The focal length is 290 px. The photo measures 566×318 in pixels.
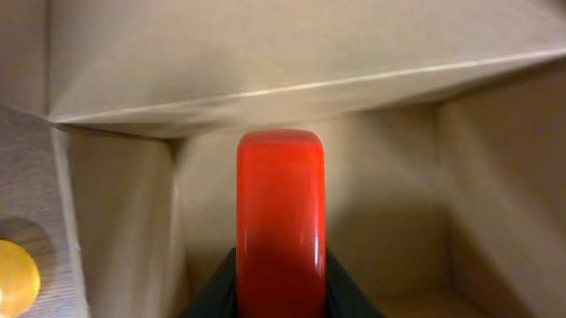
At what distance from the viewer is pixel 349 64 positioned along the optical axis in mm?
103

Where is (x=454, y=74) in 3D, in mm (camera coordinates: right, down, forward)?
(67, -33, 113)

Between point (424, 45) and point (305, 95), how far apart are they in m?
0.05

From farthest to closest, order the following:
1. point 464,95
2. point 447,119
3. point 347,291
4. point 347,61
point 447,119 > point 464,95 > point 347,61 > point 347,291

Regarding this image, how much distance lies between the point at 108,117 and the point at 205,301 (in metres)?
0.08

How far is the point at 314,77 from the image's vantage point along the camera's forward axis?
0.335ft

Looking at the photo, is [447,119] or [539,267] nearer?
[539,267]

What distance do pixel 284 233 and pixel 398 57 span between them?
76 mm

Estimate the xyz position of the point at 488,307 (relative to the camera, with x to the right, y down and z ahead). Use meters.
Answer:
(0.124, 0.090, 0.174)

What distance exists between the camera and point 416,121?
0.661ft

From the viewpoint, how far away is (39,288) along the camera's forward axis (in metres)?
0.20

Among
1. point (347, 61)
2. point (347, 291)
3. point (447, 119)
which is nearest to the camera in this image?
point (347, 291)

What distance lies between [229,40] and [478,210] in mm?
166

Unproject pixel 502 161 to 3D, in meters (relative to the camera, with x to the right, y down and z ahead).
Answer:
(0.111, 0.001, 0.147)

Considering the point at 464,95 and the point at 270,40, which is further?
the point at 464,95

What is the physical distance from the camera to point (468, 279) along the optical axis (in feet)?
0.62

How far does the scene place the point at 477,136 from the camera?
0.16 m

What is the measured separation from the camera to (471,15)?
10.5cm

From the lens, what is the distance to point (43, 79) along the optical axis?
10.2 cm

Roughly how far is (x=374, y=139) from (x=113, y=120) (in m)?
0.16

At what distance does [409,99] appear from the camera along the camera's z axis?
0.17m

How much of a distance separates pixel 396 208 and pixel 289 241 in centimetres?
15.8
